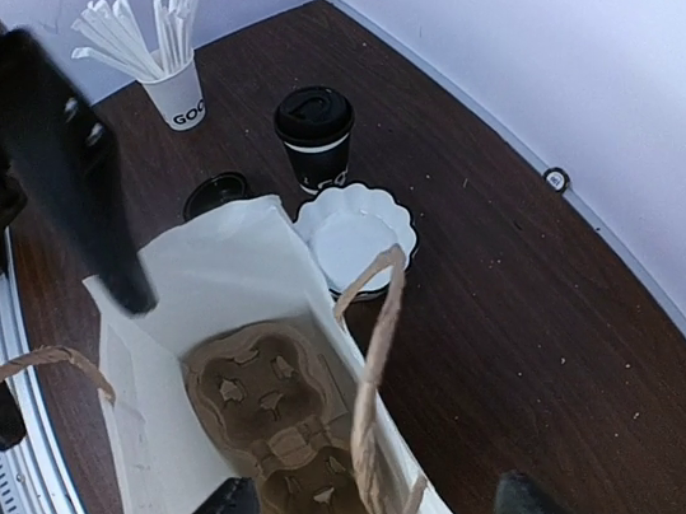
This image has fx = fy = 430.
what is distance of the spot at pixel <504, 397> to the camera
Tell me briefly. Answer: 40.6cm, roughly.
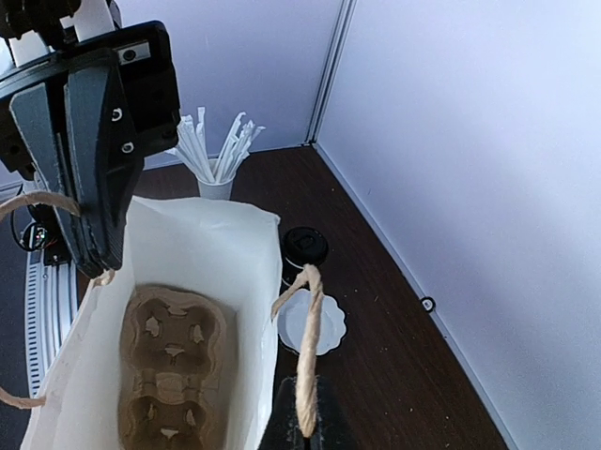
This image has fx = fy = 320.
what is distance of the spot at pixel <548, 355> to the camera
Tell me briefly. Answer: 43.1cm, roughly.
